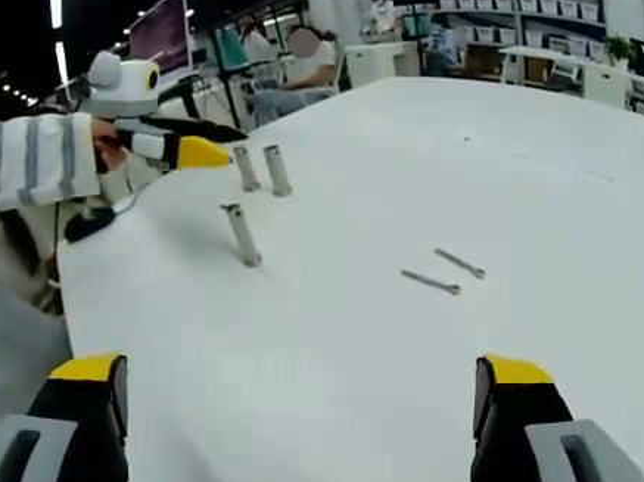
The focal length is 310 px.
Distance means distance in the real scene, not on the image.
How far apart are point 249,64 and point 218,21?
1.313 ft

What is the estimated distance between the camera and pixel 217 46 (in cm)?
157.2

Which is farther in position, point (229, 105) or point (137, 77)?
point (229, 105)

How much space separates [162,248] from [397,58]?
3.735 meters

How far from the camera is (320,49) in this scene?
6.572 ft

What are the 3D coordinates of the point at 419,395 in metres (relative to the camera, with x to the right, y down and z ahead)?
(0.061, 0.094, 0.166)

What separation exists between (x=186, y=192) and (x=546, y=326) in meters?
0.510

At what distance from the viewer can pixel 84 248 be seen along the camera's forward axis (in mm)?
389

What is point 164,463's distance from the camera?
0.464ft

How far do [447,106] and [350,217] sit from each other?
0.478 meters

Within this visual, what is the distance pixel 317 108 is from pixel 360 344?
0.707 metres

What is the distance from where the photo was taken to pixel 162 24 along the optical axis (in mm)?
588

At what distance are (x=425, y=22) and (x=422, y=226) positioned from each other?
12.955ft

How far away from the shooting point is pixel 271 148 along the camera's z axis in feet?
1.223

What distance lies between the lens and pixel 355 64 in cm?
301.6

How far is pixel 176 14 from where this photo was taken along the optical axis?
54.9cm

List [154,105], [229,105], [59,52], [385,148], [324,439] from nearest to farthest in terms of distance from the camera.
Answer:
[324,439]
[154,105]
[385,148]
[229,105]
[59,52]

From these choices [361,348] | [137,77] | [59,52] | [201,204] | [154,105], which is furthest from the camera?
[59,52]

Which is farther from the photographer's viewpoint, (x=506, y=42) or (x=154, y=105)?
(x=506, y=42)

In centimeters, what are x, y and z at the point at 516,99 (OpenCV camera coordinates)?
(51.5, -35.0, 63.0)

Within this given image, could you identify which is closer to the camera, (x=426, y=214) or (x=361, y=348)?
(x=361, y=348)

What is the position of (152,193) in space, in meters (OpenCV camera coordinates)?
(-0.308, -0.084, 0.503)

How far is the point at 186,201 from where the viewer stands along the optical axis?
0.448 m
